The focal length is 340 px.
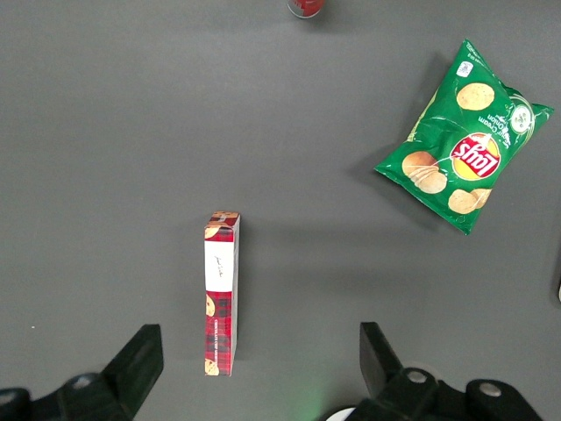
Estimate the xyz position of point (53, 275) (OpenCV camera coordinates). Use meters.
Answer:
(-0.383, 0.101, 0.562)

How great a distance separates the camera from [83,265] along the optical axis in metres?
0.56

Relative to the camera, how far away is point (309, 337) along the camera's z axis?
588mm

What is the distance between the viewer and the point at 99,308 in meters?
0.58

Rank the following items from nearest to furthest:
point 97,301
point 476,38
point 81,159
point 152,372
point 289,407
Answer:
point 152,372
point 476,38
point 81,159
point 97,301
point 289,407

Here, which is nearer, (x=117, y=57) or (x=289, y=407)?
(x=117, y=57)

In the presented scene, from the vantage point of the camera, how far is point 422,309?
0.57 metres

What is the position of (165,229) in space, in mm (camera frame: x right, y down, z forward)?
(-188, 23, 541)

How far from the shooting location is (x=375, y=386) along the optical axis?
12.1cm

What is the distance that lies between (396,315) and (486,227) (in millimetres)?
203

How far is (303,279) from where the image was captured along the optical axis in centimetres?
56.2

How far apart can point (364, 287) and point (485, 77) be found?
348mm

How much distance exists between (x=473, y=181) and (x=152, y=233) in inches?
18.80

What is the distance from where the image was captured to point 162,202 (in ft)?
1.74

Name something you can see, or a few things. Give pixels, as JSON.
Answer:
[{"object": "red bottle", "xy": [306, 8]}]

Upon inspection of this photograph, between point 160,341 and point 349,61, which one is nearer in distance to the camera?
point 160,341

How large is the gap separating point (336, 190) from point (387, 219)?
9.4cm

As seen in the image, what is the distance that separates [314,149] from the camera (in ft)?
1.67
